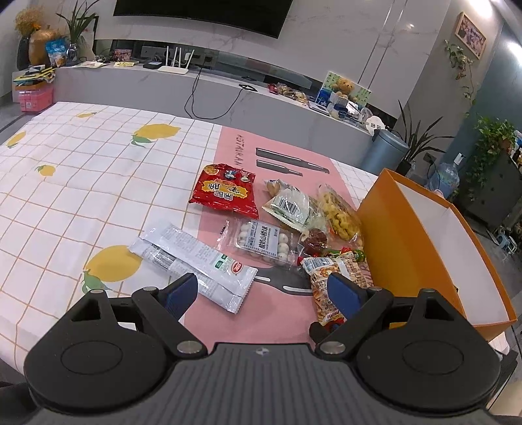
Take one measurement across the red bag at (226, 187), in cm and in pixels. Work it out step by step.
Real size ≈ 7.9 cm
Edges: (197, 180), (253, 194)
Size in the image = √((253 - 197)² + (194 - 180)²) = 58 px
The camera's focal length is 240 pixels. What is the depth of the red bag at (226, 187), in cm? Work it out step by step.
Distance = focal length × real size / size in the image = 240 × 7.9 / 58 = 32.7 cm
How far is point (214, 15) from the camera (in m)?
1.102
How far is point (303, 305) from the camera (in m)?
0.255
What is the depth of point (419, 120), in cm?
166.2
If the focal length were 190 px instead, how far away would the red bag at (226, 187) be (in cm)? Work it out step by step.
Distance = focal length × real size / size in the image = 190 × 7.9 / 58 = 25.9 cm
